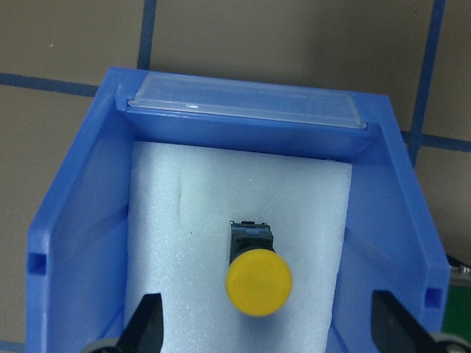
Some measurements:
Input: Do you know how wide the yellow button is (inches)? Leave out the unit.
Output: 1.5
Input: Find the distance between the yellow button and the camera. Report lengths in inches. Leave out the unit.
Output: 7.5
